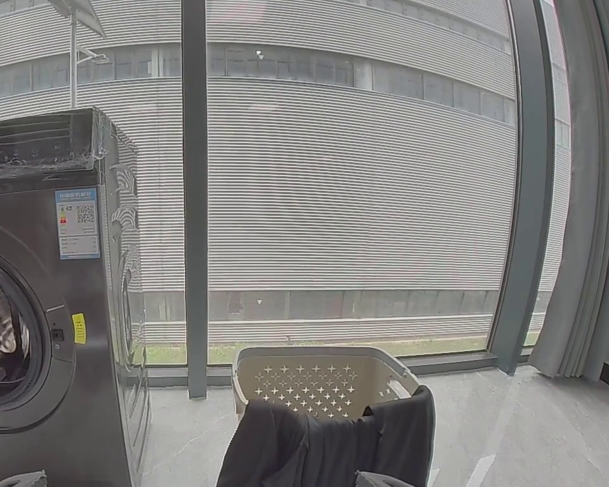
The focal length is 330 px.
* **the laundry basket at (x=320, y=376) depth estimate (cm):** 79.2
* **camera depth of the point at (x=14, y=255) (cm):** 39.3
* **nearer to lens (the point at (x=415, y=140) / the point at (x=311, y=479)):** point at (x=311, y=479)
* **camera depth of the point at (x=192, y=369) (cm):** 102.2
